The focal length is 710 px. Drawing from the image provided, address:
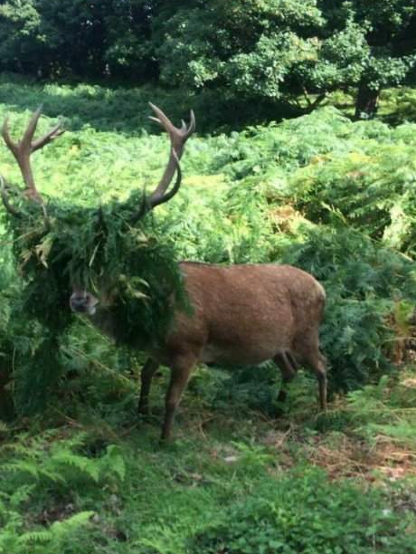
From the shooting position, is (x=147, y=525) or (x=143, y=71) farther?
(x=143, y=71)

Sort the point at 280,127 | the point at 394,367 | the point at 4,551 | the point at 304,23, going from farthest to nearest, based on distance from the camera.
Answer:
1. the point at 304,23
2. the point at 280,127
3. the point at 394,367
4. the point at 4,551

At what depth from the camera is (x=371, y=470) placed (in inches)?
214

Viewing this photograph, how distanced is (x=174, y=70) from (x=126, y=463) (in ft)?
61.6

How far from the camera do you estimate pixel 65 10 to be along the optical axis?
41.7 m

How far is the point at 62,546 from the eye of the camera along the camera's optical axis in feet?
13.3

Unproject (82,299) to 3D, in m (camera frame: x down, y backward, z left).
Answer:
(0.16, -5.05, 0.90)

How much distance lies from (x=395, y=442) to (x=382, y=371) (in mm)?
1841

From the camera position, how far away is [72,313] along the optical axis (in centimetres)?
547

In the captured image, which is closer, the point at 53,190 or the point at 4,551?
the point at 4,551

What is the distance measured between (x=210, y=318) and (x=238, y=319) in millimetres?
326

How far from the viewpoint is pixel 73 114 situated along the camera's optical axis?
1115 inches

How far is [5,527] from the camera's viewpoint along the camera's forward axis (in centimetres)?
417

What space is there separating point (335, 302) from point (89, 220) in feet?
12.7

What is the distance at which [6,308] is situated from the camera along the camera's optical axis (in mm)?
6313

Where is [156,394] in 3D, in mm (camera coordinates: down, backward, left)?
(1132, -6789, 493)

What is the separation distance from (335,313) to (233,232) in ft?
9.21

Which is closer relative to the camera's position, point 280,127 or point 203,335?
point 203,335

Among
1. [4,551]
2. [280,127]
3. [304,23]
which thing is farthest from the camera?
[304,23]

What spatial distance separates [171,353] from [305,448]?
1.39 metres

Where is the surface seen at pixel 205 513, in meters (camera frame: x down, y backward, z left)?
(1.53, -4.50, 0.01)

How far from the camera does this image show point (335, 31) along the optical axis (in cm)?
2213

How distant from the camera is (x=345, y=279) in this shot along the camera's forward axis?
8.60 metres
